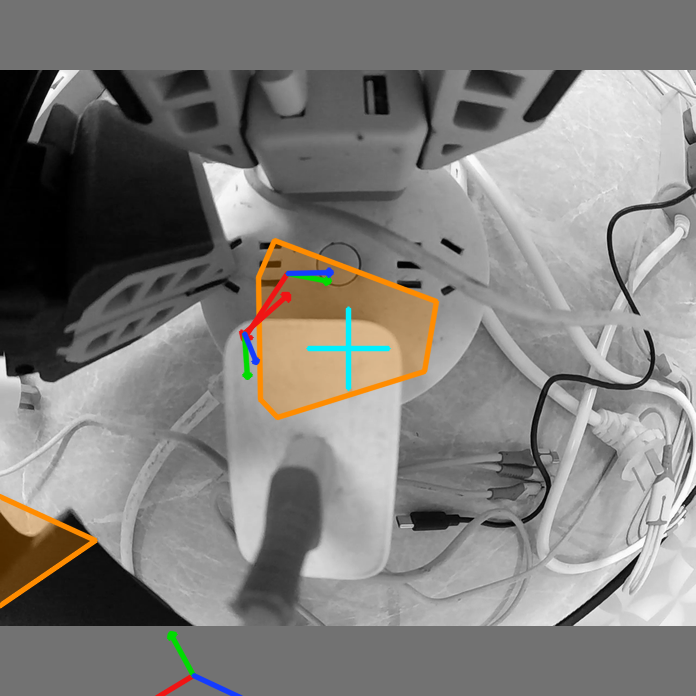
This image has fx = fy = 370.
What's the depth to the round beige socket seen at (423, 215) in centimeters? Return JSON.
{"answer_cm": 11.1}

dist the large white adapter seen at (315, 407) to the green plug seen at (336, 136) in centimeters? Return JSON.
{"answer_cm": 5.3}

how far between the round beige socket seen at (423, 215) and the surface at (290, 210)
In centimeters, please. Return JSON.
{"answer_cm": 4.3}

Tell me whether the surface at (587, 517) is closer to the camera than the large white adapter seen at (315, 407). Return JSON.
{"answer": false}

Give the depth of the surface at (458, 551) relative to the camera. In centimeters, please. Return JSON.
{"answer_cm": 15.3}

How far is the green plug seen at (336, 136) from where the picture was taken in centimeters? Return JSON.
{"answer_cm": 6.6}

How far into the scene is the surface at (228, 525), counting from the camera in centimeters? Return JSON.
{"answer_cm": 14.7}

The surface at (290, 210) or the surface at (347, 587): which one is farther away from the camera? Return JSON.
{"answer": "surface at (347, 587)"}

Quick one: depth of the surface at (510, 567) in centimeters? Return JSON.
{"answer_cm": 15.5}

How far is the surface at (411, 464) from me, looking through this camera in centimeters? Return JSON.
{"answer_cm": 14.8}

